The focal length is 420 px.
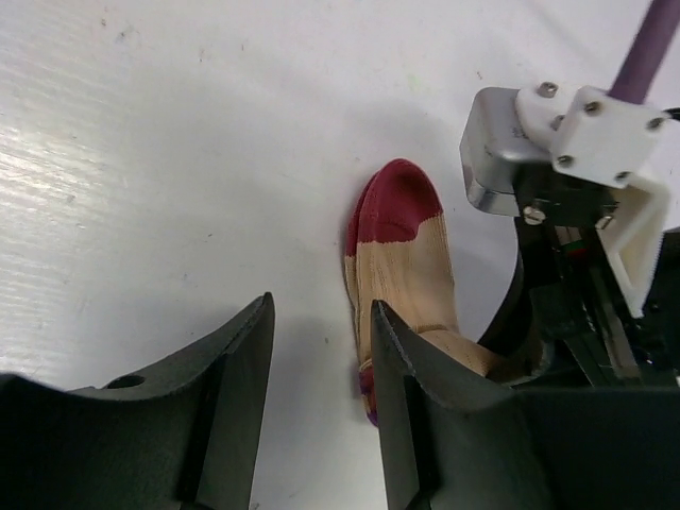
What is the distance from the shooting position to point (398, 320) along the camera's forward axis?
0.396 feet

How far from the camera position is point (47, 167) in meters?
0.154

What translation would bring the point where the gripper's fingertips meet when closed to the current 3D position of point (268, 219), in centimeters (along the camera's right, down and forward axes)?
(-2.8, -3.6, 5.1)

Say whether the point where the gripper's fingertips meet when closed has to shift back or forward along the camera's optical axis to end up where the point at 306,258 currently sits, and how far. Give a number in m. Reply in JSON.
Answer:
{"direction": "forward", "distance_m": 0.062}

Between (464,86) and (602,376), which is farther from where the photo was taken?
(464,86)

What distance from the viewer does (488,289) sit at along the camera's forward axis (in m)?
0.284

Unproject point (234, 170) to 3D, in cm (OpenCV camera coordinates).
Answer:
(-4.8, -4.0, 19.2)

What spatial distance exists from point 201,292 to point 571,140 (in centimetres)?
15.0

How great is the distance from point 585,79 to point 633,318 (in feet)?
1.002

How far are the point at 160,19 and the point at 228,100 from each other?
0.041 m

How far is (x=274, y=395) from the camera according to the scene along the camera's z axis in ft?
0.661

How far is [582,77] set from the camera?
0.353 metres

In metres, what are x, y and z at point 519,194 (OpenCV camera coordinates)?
(0.052, -0.018, 0.119)

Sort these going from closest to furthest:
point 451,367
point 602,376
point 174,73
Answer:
1. point 451,367
2. point 602,376
3. point 174,73

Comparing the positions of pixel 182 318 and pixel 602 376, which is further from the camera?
pixel 182 318

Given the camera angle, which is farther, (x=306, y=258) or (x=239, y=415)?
(x=306, y=258)

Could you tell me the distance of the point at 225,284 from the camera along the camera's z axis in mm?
189

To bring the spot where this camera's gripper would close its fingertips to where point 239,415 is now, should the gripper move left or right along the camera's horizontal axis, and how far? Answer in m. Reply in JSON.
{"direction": "left", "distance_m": 0.018}

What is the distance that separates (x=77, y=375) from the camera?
0.158m

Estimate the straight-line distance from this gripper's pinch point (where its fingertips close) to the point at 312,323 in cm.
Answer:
6.6

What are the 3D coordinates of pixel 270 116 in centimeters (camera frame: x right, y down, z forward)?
(-3.3, -6.8, 20.1)

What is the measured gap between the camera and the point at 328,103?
219 millimetres

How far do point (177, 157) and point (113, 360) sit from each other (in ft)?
0.288

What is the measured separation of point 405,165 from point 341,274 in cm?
6.7

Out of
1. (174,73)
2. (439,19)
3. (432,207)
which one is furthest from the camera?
(439,19)

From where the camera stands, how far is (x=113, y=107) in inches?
6.51

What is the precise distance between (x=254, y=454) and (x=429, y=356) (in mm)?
61
